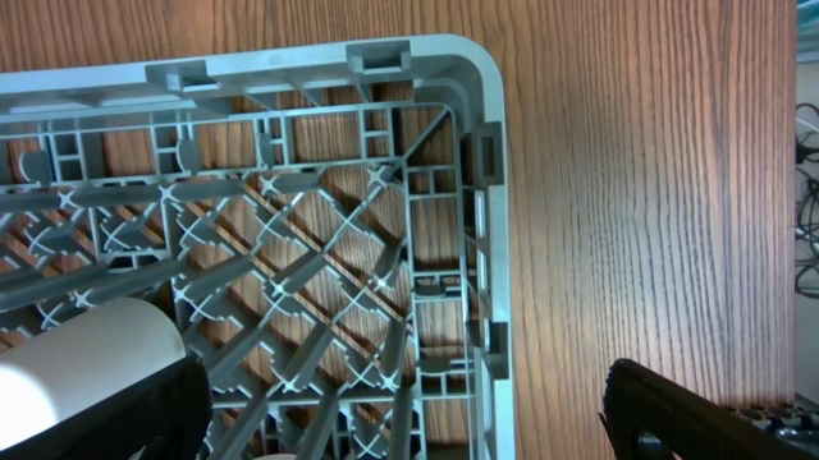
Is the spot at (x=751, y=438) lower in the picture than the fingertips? yes
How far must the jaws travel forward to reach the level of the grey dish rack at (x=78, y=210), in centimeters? 20.2
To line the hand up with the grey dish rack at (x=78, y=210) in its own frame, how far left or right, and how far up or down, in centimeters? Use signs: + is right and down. [-23.8, 4.0]
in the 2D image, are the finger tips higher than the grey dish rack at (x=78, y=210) no
